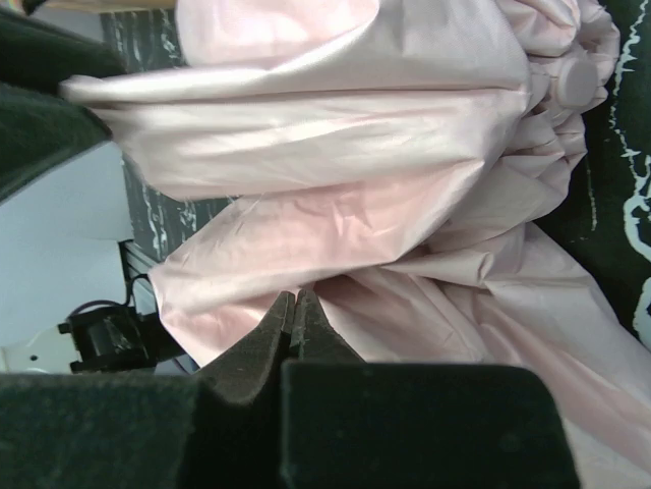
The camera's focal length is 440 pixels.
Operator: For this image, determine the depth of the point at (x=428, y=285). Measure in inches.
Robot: 6.6
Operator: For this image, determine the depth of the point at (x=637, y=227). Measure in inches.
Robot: 6.6
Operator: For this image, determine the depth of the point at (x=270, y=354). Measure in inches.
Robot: 3.5
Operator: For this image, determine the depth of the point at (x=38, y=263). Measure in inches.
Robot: 27.5
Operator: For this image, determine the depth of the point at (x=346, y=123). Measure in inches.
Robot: 4.8
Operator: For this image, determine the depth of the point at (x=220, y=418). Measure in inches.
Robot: 1.7
